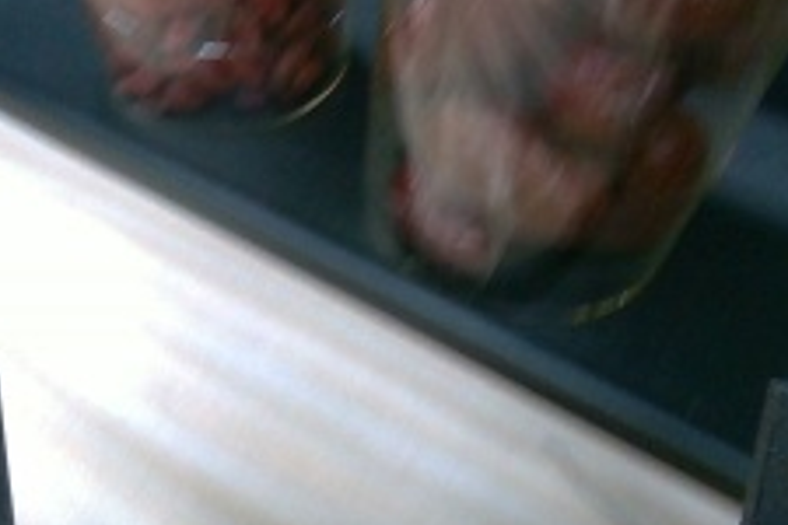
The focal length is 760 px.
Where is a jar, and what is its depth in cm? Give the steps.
Location: (215, 1)
Edge pixels: (92, 24), (341, 24)
Apparent span = 341 - 92 = 249 px
Actual span ~ 5.6 cm
Distance = focal length * actual span / apparent span = 760 * 5.6 / 249 = 17.1 cm
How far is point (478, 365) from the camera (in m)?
0.159
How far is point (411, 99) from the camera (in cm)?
12.3
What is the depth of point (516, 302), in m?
0.151
